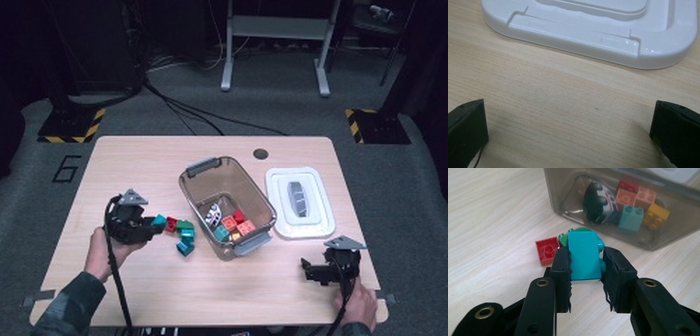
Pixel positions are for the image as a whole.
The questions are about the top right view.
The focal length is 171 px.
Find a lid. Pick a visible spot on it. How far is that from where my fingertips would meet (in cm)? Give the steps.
Where the fingertips would meet: pixel (566, 104), depth ≈ 11.2 cm
Lid: pixel (591, 30), depth ≈ 12.1 cm
Ahead = object depth − fingertip depth = 12.1 − 11.2 = 0.9 cm
Right of the fingertips ≈ 1.8 cm
Down from the fingertips ≈ -5.2 cm
Total distance = √(ahead² + right² + down²) = √(0.9² + 1.8² + (-5.2)²) = 5.6 cm
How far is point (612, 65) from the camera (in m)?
0.12
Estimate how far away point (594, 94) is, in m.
0.11
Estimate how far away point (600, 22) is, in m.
0.13
